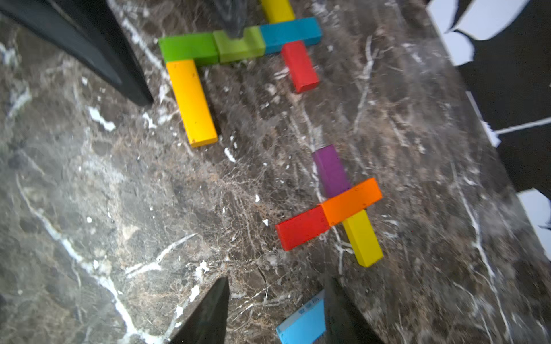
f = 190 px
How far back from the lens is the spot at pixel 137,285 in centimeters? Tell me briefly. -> The depth is 18.8 centimetres.
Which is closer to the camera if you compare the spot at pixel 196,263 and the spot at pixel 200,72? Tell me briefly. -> Looks like the spot at pixel 196,263.
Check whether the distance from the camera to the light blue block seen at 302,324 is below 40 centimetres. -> Yes
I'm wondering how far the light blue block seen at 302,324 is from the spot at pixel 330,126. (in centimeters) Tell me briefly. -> Estimated: 23.0 centimetres.
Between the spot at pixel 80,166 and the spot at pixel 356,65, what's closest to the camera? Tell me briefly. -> The spot at pixel 80,166 is nearer.
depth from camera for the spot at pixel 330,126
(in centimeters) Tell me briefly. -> It's about 27.4 centimetres away.
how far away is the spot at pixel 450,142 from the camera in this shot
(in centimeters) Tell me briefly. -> I'd say 33.4 centimetres.
